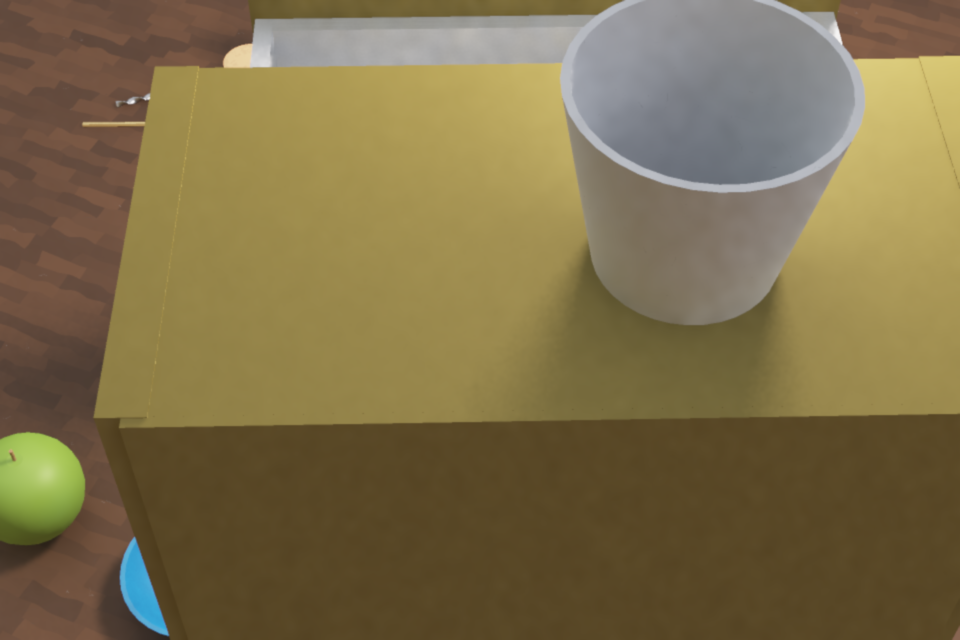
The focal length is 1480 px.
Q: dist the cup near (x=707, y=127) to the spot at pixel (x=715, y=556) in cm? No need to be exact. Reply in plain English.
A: It comes to 15 cm.
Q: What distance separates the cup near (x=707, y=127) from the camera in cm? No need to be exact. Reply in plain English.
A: Approximately 50 cm.
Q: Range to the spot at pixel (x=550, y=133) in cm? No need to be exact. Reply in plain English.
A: Depth: 54 cm.
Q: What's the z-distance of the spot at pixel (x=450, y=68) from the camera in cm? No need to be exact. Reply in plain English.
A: The depth is 56 cm.
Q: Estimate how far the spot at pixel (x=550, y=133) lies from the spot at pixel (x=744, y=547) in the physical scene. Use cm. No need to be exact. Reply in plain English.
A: Just about 16 cm.
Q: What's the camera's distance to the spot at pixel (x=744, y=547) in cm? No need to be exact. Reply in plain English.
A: 52 cm, roughly.
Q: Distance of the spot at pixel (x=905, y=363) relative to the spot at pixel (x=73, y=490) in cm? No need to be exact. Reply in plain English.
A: I get 64 cm.
